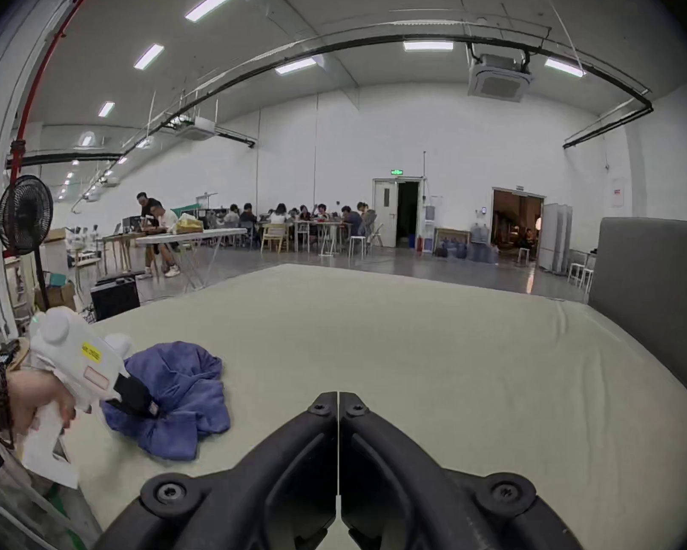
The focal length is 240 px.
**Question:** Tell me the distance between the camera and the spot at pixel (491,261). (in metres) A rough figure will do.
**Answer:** 5.5 meters

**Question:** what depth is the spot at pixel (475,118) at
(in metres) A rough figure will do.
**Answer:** 5.4 meters

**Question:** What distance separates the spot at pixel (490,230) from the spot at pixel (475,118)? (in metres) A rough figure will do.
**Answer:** 3.3 meters

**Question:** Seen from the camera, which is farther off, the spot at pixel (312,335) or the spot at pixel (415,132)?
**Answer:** the spot at pixel (415,132)

